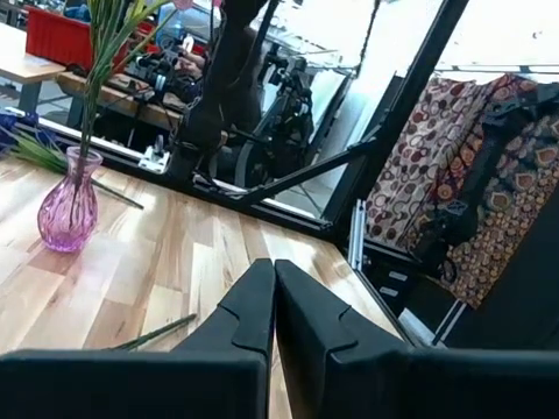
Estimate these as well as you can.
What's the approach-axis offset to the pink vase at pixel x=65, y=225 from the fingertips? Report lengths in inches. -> 11.0 inches
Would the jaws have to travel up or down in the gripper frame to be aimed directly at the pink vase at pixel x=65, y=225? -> down
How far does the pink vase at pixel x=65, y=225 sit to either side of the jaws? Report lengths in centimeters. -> 20.2 centimeters to the left
